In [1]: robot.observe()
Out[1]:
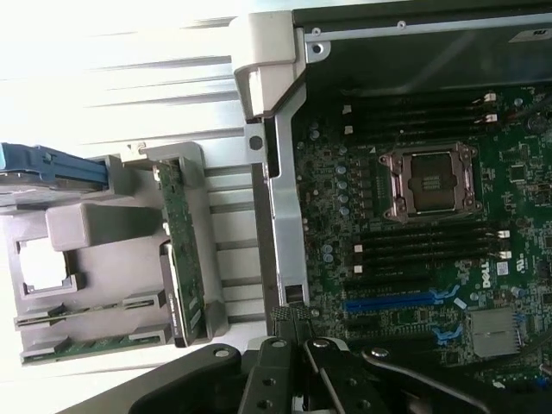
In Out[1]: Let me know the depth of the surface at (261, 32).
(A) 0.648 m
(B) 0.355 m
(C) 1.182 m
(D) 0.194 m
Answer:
D
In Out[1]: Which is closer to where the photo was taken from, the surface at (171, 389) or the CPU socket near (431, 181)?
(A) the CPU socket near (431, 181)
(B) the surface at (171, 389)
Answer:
B
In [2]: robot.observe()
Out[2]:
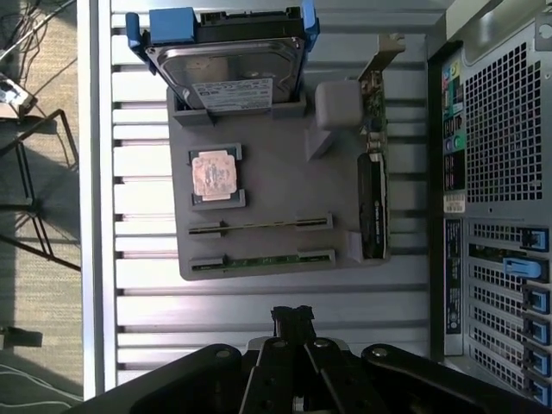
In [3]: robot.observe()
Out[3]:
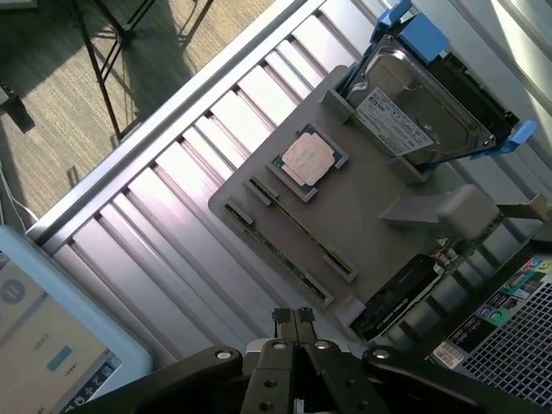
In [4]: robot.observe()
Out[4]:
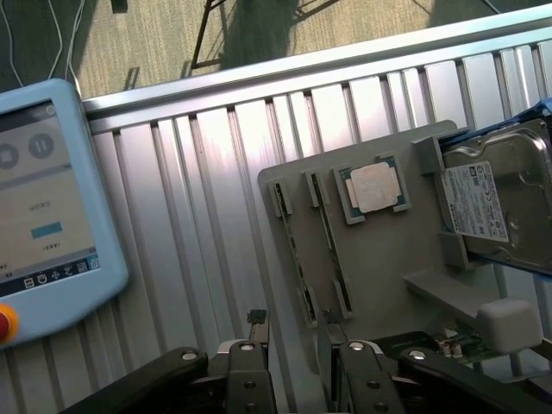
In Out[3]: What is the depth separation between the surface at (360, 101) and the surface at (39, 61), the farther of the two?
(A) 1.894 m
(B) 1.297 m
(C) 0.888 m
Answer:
C
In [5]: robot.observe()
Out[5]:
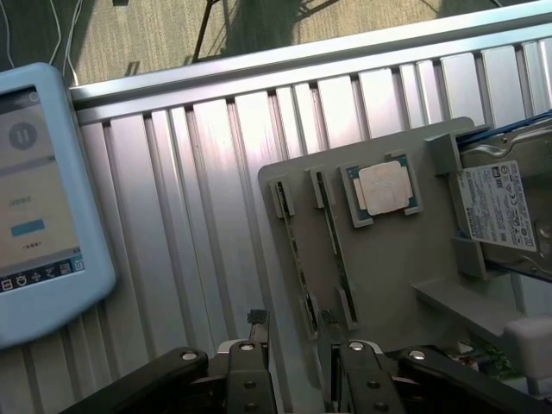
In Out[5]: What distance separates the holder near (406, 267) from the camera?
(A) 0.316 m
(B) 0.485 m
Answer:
A
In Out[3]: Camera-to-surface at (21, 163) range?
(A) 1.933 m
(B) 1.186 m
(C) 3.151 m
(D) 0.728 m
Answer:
B
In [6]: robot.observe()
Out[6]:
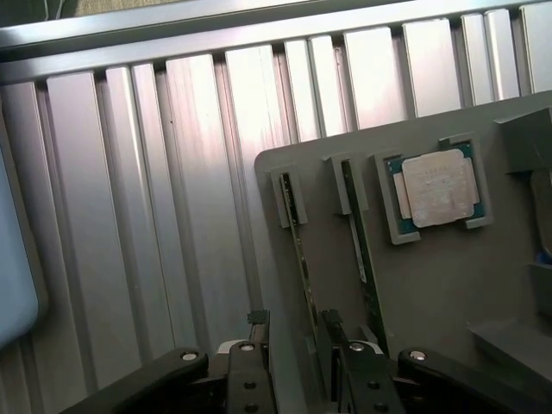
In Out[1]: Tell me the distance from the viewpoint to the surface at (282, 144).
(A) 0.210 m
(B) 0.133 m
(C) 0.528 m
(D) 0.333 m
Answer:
A
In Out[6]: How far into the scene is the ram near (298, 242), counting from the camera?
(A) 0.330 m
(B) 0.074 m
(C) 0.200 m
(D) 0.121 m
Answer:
C
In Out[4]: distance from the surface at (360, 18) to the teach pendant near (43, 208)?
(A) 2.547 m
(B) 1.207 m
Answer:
B
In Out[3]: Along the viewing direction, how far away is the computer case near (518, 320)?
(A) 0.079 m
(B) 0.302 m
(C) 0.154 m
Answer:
B
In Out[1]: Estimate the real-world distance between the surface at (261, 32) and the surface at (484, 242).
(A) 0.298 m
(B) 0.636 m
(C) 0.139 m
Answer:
A
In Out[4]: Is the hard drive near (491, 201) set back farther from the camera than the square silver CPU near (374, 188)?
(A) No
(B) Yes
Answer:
A
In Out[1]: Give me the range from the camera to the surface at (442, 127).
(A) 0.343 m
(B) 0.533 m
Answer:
A
